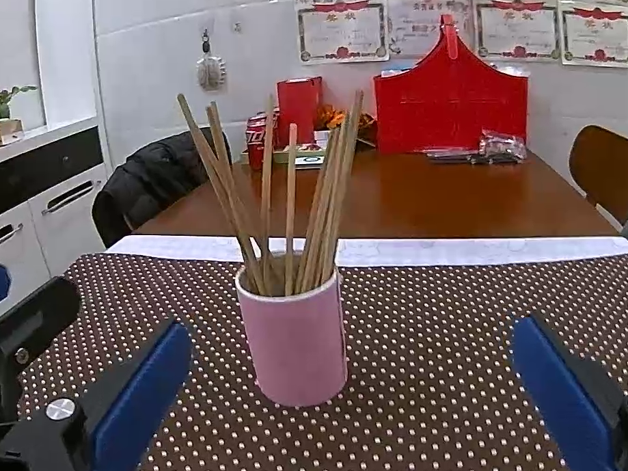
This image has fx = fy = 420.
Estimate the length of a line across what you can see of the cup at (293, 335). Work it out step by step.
Physical span ~ 7.5 cm
Opposite edges: (247, 339), (343, 331)
Apparent span = sqrt((343 - 247)**2 + (339 - 331)**2) = 96 px
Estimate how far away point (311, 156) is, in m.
1.06
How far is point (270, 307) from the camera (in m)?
0.28
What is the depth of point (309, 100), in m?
1.18
